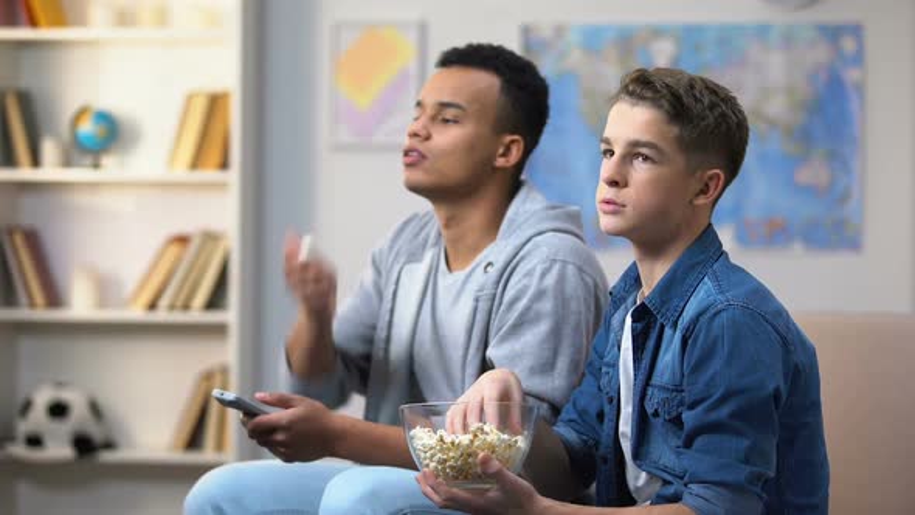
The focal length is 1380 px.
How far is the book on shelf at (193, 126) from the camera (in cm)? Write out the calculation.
Endpoints: (201, 91), (179, 171)
True size ≈ 25.3 cm
Apparent size = √((201 − 179)² + (171 − 91)²) = 83 px
Depth = focal length × true size ÷ apparent size = 1380 × 25.3 ÷ 83 = 420.7 cm
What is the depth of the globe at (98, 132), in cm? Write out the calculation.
Endpoints: (71, 129), (119, 129)
True size ≈ 14.6 cm
Apparent size = 119 − 71 = 48 px
Depth = focal length × true size ÷ apparent size = 1380 × 14.6 ÷ 48 = 419.8 cm
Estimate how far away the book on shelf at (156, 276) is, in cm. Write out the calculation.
Endpoints: (182, 233), (136, 310)
True size ≈ 27.2 cm
Apparent size = √((182 − 136)² + (310 − 233)²) = 90 px
Depth = focal length × true size ÷ apparent size = 1380 × 27.2 ÷ 90 = 417.1 cm
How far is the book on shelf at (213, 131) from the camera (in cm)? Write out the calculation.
Endpoints: (228, 92), (208, 170)
True size ≈ 24.4 cm
Apparent size = √((228 − 208)² + (170 − 92)²) = 81 px
Depth = focal length × true size ÷ apparent size = 1380 × 24.4 ÷ 81 = 415.7 cm
